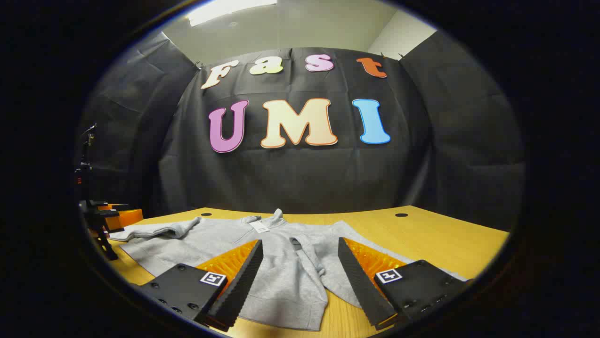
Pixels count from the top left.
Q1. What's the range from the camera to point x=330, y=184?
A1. 67.6 centimetres

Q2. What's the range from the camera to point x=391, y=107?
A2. 66.1 centimetres

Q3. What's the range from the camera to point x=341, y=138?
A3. 68.4 centimetres

